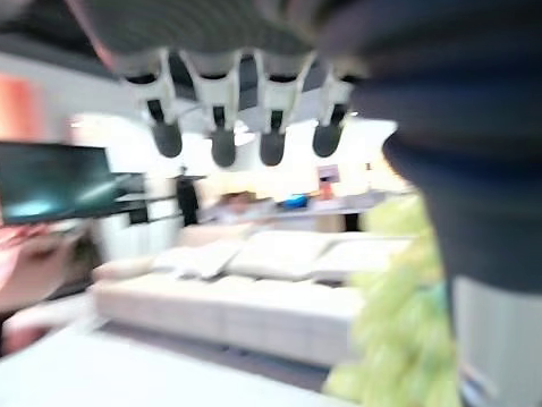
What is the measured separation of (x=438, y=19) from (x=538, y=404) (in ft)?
0.19

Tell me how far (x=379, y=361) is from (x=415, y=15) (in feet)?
0.44

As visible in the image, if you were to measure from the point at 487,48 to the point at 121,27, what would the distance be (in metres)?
0.07

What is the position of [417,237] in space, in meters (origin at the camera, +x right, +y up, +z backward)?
(0.082, -0.020, -0.203)

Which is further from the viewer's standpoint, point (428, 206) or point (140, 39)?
point (140, 39)

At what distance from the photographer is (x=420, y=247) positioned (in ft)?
0.65

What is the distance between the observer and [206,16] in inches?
2.99

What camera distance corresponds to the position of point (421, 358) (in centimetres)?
13.3

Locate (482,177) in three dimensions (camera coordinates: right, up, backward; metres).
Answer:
(0.025, 0.003, -0.044)

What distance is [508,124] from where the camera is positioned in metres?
0.04

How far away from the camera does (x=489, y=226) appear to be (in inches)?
1.85

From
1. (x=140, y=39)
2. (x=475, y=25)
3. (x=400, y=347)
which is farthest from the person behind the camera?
(x=400, y=347)

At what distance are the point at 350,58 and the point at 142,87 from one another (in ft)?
0.29

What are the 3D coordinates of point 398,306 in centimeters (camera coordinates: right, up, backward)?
(5.6, -4.6, -15.5)

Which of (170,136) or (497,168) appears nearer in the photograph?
(497,168)

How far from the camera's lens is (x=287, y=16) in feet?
0.22

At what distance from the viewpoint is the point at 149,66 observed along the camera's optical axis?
0.331 feet

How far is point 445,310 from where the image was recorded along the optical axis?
0.441ft

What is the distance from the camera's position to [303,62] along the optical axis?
11.8 centimetres

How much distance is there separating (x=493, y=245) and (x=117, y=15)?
77mm

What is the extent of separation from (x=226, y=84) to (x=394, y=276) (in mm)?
107

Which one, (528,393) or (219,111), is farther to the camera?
(219,111)

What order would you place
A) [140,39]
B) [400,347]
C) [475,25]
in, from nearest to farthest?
[475,25] → [140,39] → [400,347]
